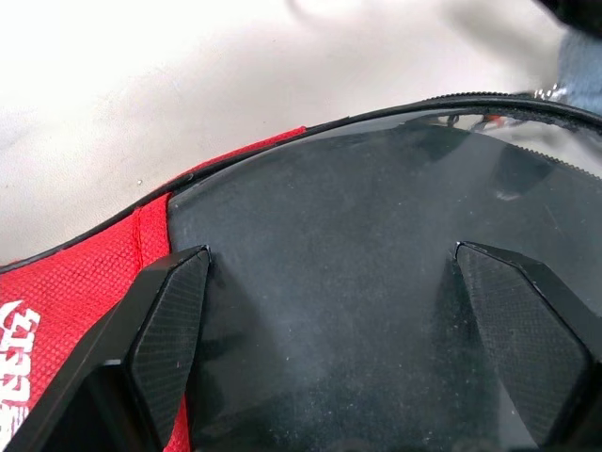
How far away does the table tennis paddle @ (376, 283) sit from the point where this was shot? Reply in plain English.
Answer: The table tennis paddle @ (376, 283) is at a depth of 105 millimetres.
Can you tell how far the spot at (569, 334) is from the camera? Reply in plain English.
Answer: The z-distance from the camera to the spot at (569, 334) is 61 millimetres.
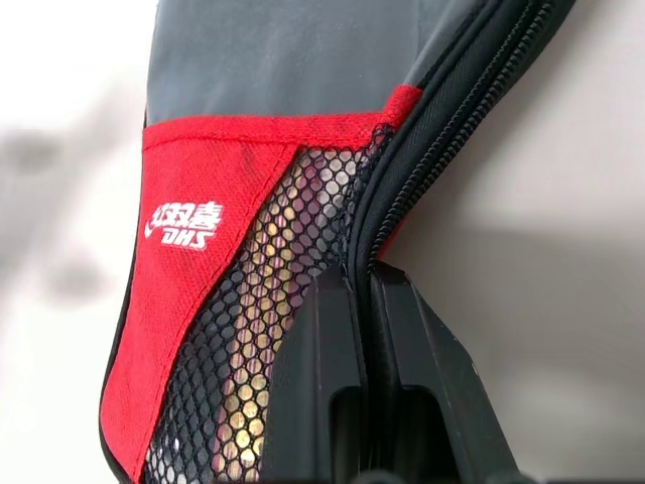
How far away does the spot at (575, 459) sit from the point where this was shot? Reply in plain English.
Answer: The spot at (575, 459) is at a depth of 89 millimetres.
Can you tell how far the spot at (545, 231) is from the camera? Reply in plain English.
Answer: The z-distance from the camera to the spot at (545, 231) is 98 millimetres.
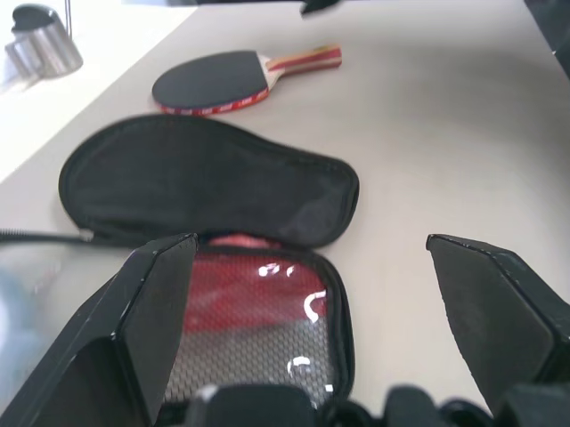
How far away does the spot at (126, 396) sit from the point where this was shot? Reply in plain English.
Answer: The spot at (126, 396) is at a depth of 65 millimetres.
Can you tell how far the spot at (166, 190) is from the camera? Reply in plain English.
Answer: The z-distance from the camera to the spot at (166, 190) is 305 millimetres.
